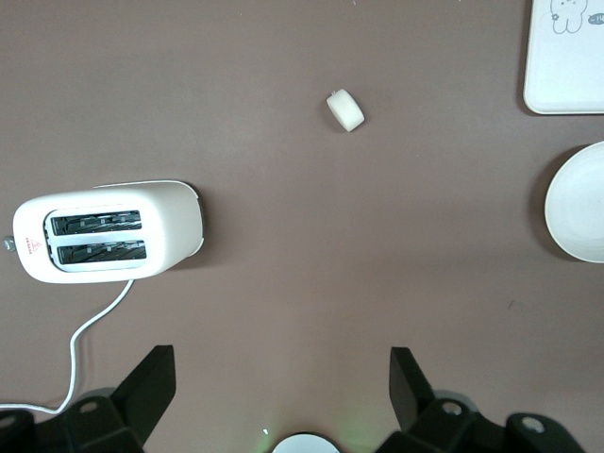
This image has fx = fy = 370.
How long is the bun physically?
approximately 6.7 centimeters
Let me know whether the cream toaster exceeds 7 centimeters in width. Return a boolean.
true
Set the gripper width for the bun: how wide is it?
approximately 3.9 centimeters
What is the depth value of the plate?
approximately 60.3 centimeters
